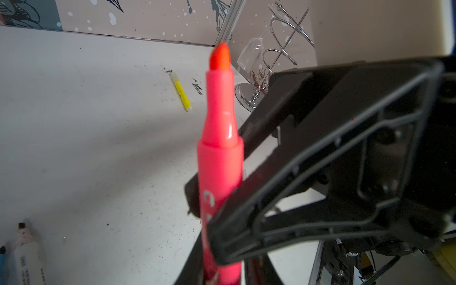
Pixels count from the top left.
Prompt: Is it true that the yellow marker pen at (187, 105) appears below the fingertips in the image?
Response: no

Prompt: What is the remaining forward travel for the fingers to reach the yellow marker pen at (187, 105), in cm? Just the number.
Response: 33.3

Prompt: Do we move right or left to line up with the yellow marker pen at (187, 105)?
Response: left

